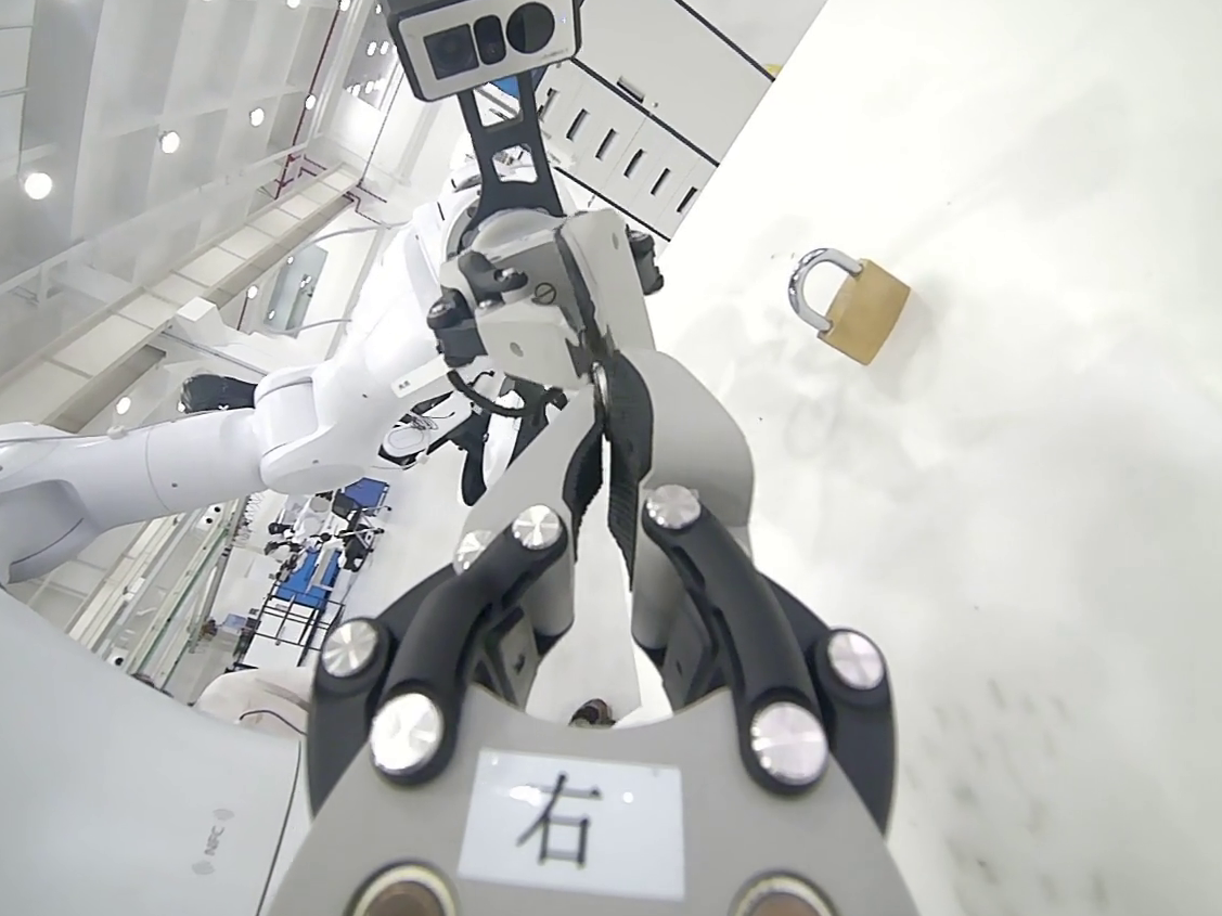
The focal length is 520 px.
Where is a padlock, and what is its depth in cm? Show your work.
Location: (863, 311)
Opposite edges: (819, 337), (870, 260)
Size in the image = √((870 - 819)² + (337 - 260)²) = 92 px
Real size ≈ 4.3 cm
Distance from the camera = focal length × real size / size in the image = 520 × 4.3 / 92 = 24.3 cm
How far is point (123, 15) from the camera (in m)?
3.142
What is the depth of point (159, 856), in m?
0.281
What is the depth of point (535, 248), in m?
0.193
